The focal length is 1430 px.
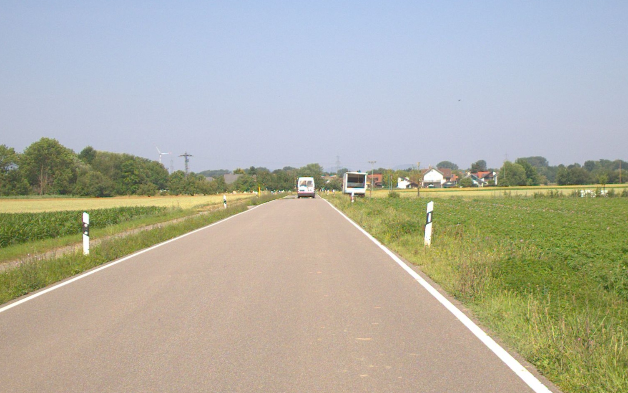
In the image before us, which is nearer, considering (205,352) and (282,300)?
(205,352)

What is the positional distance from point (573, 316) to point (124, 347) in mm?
4228

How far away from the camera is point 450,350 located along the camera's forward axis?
41.8ft

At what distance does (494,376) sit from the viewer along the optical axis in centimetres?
1099

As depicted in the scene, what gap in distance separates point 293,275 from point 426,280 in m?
2.33

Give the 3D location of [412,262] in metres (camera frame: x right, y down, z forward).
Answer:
(1.78, 1.17, 25.78)

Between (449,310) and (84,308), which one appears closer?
(449,310)

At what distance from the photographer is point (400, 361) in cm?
1192

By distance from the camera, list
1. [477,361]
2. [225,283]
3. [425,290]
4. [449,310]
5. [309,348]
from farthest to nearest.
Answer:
[225,283] → [425,290] → [449,310] → [309,348] → [477,361]

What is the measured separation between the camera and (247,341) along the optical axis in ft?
43.5

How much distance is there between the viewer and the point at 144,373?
36.8 feet

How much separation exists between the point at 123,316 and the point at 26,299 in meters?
3.81

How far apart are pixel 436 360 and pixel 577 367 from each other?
1.48m

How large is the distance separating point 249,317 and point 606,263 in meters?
7.59

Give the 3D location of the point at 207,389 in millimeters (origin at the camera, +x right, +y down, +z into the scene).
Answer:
(-770, 1384, 10361)

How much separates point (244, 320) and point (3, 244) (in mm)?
28024

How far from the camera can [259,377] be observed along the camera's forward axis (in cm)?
1090

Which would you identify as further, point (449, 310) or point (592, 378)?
point (449, 310)

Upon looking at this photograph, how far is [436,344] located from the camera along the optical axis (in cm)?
1300

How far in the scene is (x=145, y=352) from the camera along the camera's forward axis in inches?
498

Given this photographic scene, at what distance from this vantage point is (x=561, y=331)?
12286 millimetres

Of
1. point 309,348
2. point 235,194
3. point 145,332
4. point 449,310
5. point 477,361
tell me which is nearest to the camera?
point 477,361

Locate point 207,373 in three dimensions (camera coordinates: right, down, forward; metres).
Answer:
(-0.84, 1.38, 11.21)
